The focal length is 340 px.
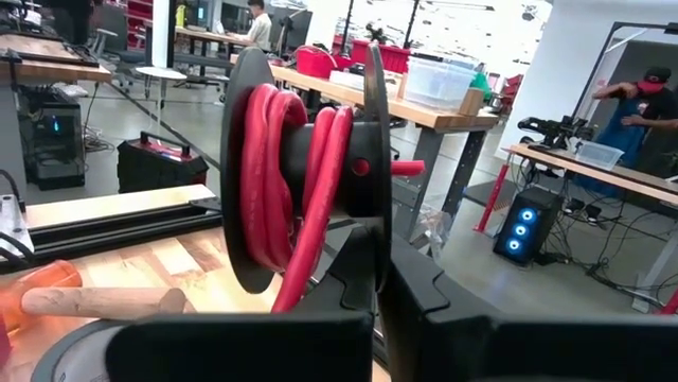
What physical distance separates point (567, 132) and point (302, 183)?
293.4 centimetres

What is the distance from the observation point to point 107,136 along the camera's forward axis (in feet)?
10.284

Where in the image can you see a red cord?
(280, 180)

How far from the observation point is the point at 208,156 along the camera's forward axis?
3225 millimetres

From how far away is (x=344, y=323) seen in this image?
0.034 meters

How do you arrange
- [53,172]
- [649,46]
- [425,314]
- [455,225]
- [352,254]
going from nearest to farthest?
[425,314] < [352,254] < [53,172] < [455,225] < [649,46]

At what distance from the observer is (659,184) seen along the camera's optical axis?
219.6cm

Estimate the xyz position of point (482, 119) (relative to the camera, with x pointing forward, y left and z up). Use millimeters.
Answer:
(1598, -677, 324)

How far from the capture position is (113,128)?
10.987 ft

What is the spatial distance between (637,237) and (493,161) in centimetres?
163.2

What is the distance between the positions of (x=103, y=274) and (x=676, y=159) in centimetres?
387.2

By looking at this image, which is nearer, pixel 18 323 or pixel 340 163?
pixel 340 163

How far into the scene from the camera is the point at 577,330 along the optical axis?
3.4cm

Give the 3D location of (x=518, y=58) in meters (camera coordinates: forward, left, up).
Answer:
(4.549, -2.417, 1.732)

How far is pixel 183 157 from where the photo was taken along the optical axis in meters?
1.951

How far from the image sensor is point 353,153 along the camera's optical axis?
0.102 meters

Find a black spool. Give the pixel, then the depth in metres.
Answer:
(293,155), 0.105 metres

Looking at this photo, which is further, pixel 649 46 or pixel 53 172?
pixel 649 46

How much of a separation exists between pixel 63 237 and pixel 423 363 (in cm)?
62.2
